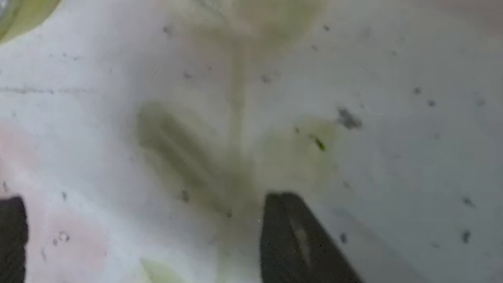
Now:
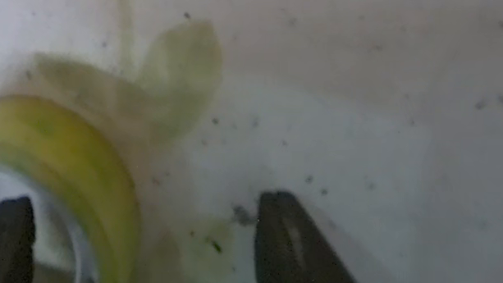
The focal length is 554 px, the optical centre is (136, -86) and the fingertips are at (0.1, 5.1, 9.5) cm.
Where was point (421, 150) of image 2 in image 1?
out of view
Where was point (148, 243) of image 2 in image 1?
[254, 135]
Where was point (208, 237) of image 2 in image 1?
[312, 135]
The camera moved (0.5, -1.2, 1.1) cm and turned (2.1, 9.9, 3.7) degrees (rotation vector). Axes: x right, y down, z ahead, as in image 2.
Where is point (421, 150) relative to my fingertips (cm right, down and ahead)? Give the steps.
Same point in image 1: out of view, so can't triangulate
Estimated depth ≈ 9.2 cm
Right of the camera ≈ 4.7 cm
Down from the camera ≈ 3.7 cm
Offset = (right, down, depth) - fingertips = (4.7, 3.7, 9.2) - (0.1, 5.1, 9.5) = (4.6, -1.4, -0.3) cm
Between the fingers? maybe
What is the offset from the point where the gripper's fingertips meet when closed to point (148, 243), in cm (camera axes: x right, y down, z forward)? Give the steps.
Same point in image 1: (254, 135)
Lens distortion: small
Without the rotation = (254, 135) rotated by (-2.1, -9.9, -3.7) degrees = (172, 148)
Disparity in y = 148 - 243 = -95 px
Pixels from centre = 148 - (-86) = 234 px
Depth = (focal length · move down - pixels from centre · move ahead) / disparity = (554 · (-1.2) - 234 · 1.1) / (-95) = (-664.8 - 257.4) / (-95) = -922.2 / (-95) = 9.7 cm
Right of the camera ≈ 0.2 cm
Down from the camera ≈ 5.4 cm
Offset = (right, down, depth) - fingertips = (0.2, 5.4, 9.7) - (0.1, 5.1, 9.5) = (0.1, 0.3, 0.2) cm
Between the fingers? yes
